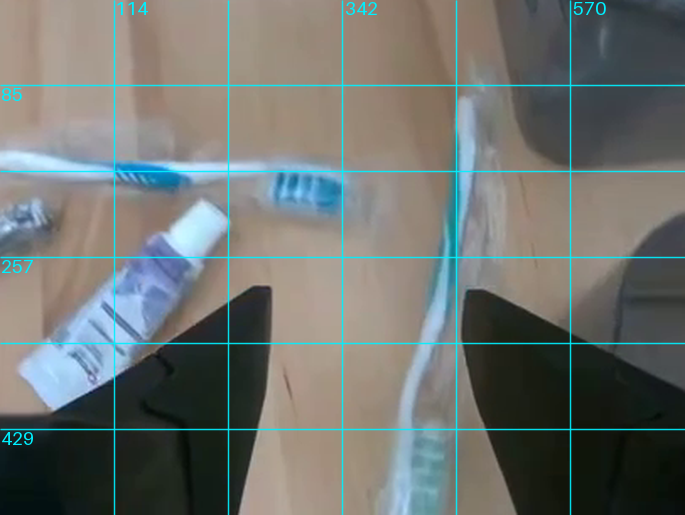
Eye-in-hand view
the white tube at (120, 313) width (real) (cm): 2.7
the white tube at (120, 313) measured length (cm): 10.2
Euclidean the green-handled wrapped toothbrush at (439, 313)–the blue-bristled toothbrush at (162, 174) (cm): 12.3
